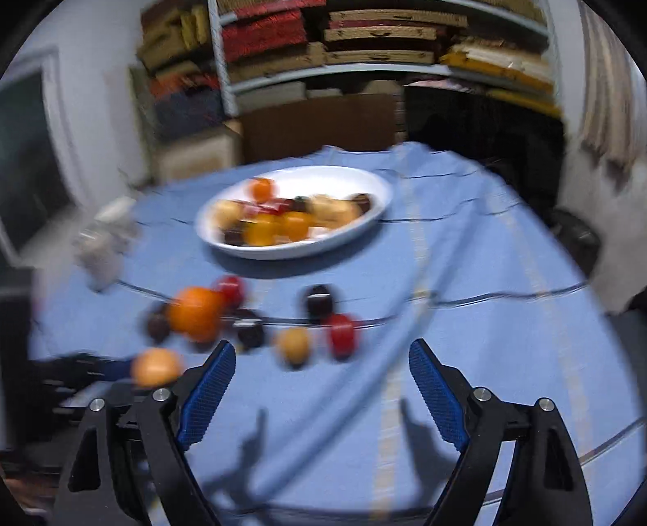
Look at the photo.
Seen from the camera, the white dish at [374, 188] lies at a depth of 33.7 cm.
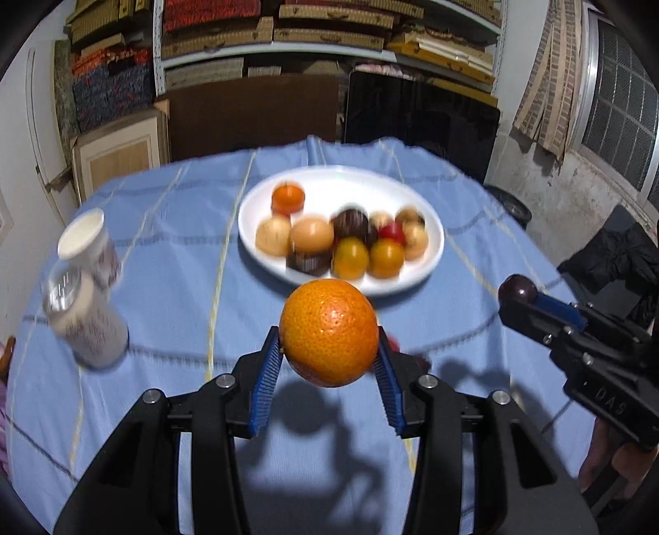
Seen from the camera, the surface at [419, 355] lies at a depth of 21.6 cm.
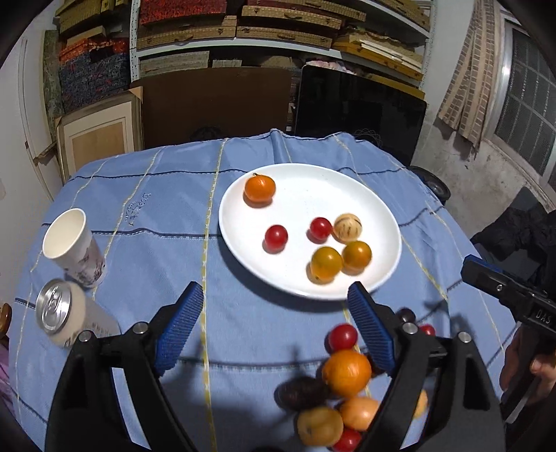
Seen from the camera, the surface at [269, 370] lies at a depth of 17.2 cm.
